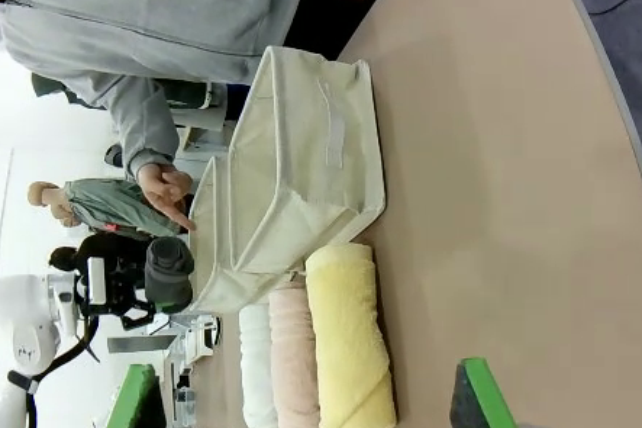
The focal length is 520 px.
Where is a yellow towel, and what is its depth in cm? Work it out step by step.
Pixel: (352, 344)
Edge pixels: (315, 344), (383, 338)
Span in the image = sqrt((383 - 315)**2 + (344 - 338)**2) = 68 px
True span ~ 7.6 cm
Distance = focal length * true span / span in the image = 520 * 7.6 / 68 = 58.1 cm
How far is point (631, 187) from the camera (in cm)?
29.5
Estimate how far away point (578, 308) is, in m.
0.330
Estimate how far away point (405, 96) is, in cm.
57.2
